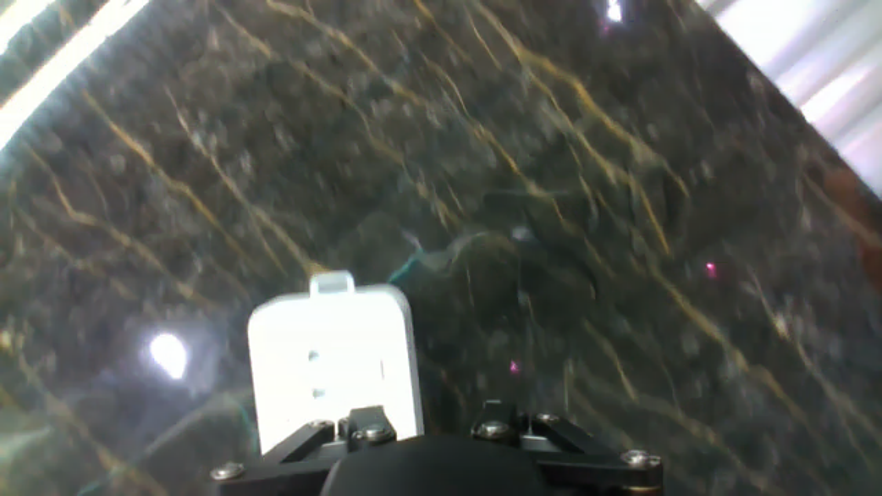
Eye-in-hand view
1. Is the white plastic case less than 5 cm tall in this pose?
Yes
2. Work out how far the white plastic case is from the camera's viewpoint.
It's roughly 28.1 cm from the lens.
